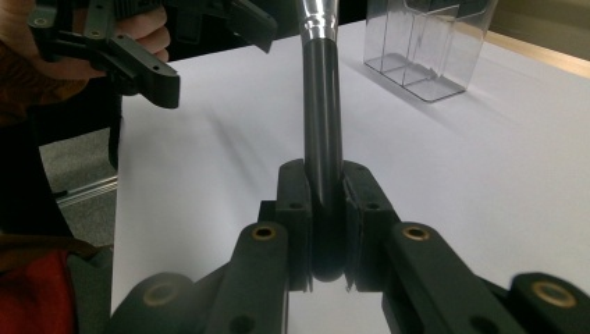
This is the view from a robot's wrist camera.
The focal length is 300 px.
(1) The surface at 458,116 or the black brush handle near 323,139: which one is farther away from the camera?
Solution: The surface at 458,116.
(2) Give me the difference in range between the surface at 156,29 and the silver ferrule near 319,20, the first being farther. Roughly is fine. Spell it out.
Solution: Fourteen centimetres.
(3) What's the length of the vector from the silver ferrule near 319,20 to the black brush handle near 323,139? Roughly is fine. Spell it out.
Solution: Four centimetres.
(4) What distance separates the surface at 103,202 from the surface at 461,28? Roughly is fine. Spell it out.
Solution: One hundred thirty-one centimetres.
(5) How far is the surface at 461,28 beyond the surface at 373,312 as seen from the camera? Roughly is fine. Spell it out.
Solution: Eleven centimetres.
